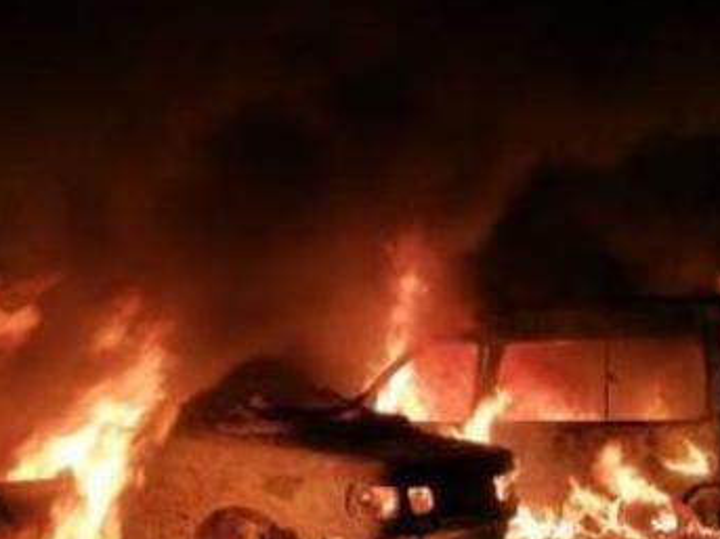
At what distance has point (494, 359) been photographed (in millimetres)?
11352

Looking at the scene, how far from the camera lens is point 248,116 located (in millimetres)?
13931

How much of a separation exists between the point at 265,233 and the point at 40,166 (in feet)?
7.32

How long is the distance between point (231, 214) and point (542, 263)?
8.23 ft

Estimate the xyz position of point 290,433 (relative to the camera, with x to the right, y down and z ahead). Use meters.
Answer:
(-0.41, 0.98, 9.88)

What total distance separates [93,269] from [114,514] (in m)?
3.12

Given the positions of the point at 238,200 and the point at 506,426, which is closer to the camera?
the point at 506,426

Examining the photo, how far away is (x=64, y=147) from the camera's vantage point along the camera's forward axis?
46.0 ft

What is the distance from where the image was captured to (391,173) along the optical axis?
13972mm

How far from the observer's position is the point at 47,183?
1400cm

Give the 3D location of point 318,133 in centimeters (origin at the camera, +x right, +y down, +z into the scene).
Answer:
(-36, -115, 1406)

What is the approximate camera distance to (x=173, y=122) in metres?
13.9

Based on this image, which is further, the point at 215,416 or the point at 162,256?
the point at 162,256

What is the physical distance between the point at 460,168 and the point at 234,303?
2.85m

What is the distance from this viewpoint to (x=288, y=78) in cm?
1406

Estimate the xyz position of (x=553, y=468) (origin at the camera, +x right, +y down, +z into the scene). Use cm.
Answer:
(128, 132, 1107)

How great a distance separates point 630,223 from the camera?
13.8 metres

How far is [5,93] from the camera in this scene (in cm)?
1431

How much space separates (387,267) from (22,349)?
12.6 feet

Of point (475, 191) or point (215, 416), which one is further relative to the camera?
point (475, 191)

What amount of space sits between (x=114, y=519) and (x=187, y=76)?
17.6ft
